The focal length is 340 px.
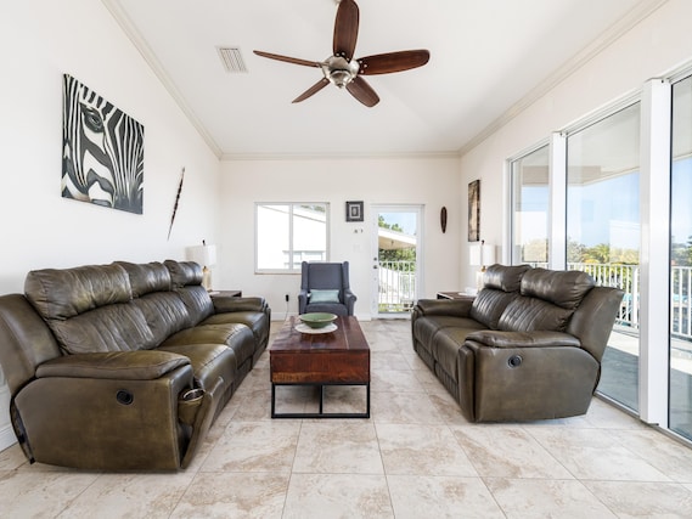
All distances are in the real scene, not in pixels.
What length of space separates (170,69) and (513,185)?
4.17 meters

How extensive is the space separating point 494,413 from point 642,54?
2.57m

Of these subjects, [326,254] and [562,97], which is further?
[326,254]

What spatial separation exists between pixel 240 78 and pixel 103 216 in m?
2.18

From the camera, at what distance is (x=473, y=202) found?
5037 millimetres

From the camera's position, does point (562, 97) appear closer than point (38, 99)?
No

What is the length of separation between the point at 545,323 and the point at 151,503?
258 centimetres

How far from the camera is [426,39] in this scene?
3070 mm

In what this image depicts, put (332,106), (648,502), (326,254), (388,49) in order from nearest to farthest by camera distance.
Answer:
(648,502), (388,49), (332,106), (326,254)

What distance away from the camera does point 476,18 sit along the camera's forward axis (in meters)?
2.78

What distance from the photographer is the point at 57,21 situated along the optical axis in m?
2.23

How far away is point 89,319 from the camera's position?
1.92 meters

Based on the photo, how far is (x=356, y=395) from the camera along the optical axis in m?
2.67

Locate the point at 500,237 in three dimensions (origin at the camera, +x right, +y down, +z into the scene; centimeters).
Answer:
(190, -27, 426)

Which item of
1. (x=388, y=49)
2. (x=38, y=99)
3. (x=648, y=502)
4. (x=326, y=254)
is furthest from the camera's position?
(x=326, y=254)

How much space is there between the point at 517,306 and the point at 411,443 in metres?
1.50

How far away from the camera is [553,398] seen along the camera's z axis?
2227 mm

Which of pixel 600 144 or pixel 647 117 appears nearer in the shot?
pixel 647 117

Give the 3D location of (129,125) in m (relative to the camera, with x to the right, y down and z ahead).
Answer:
(-2.00, -1.23, 2.99)

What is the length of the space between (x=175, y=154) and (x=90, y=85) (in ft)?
4.73

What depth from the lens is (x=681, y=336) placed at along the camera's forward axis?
7.23 feet

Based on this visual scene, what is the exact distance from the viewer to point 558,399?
2.23 metres

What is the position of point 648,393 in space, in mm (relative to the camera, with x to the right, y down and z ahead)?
(1953, 867, 2268)
